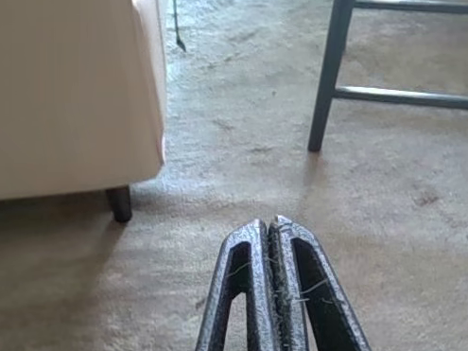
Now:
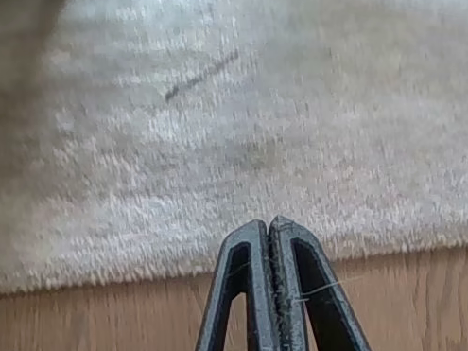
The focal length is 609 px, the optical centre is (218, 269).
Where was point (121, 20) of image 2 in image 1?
[162, 249]
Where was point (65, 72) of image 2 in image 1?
[117, 286]
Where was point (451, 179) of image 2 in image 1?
out of view
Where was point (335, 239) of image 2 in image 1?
out of view
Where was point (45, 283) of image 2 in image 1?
out of view
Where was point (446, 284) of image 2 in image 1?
out of view
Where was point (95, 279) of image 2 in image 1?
out of view
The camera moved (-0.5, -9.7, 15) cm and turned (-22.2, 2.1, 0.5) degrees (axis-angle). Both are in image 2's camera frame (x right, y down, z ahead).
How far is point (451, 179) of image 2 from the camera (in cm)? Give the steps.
In image 1: out of view, so can't triangulate
Estimated depth ~ 72.2 cm
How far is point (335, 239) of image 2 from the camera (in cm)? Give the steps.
In image 1: out of view, so can't triangulate
Estimated depth ~ 69.6 cm
